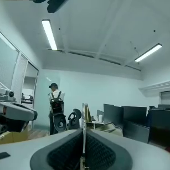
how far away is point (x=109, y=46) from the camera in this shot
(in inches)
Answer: 127.7 inches
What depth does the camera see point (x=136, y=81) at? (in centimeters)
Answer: 400.5 centimeters
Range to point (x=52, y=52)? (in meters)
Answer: 3.659 meters
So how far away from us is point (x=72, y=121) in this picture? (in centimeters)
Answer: 94.7 centimeters
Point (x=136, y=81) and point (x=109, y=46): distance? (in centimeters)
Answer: 233.6 centimeters
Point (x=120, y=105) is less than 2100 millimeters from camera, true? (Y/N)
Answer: N
